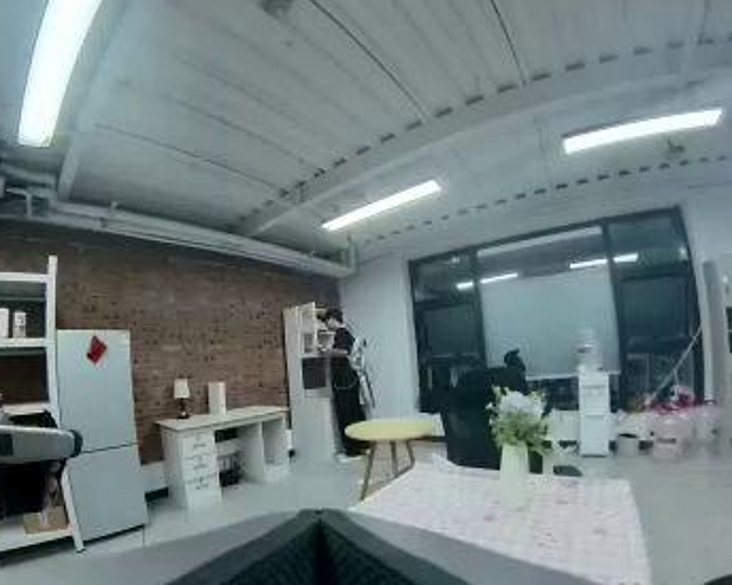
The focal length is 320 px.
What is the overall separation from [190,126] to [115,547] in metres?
3.054

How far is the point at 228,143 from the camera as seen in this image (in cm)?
235.9

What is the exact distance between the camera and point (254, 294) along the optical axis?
380.5 cm

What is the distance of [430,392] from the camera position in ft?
14.380

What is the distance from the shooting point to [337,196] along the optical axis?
3.456m

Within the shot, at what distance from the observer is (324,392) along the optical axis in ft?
13.582

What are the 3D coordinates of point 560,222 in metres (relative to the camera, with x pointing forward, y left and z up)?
(3.817, -2.408, 0.925)

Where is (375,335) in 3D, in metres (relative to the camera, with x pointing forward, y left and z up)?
(4.755, -0.149, -0.625)

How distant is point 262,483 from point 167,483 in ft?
3.126

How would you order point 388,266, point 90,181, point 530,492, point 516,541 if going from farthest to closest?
1. point 388,266
2. point 90,181
3. point 530,492
4. point 516,541

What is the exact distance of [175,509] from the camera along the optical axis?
6.625 feet

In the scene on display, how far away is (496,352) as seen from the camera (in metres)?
4.075

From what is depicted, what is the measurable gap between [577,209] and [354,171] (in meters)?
2.795

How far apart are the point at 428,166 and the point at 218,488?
3.576 m

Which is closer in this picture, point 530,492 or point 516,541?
point 516,541

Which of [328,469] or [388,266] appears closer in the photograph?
[328,469]

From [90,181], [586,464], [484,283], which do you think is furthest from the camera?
[484,283]

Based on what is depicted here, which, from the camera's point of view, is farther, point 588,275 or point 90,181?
point 588,275

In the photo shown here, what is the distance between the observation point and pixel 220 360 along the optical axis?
3206 millimetres

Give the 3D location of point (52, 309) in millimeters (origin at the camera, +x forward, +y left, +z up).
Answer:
(1516, 2012, -17)

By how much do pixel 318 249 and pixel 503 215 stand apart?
8.661 ft

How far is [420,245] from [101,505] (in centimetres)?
467.8

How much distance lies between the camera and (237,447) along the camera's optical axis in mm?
2944
